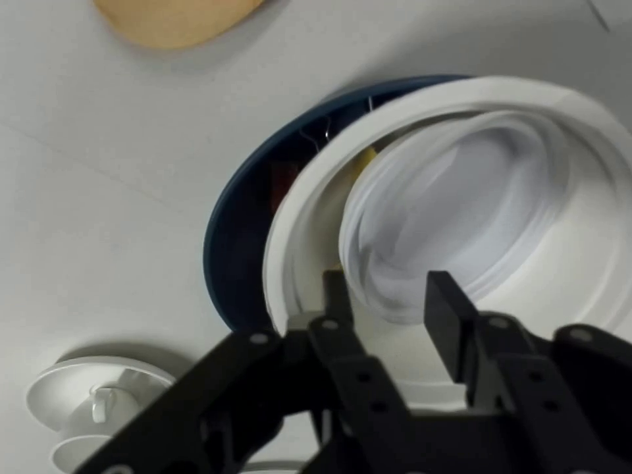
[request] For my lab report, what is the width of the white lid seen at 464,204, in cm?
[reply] 9.7 cm
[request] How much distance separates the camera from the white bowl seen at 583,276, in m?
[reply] 0.209 m
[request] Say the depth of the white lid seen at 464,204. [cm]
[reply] 20.6 cm
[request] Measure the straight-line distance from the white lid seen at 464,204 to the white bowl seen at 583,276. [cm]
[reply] 6.1 cm
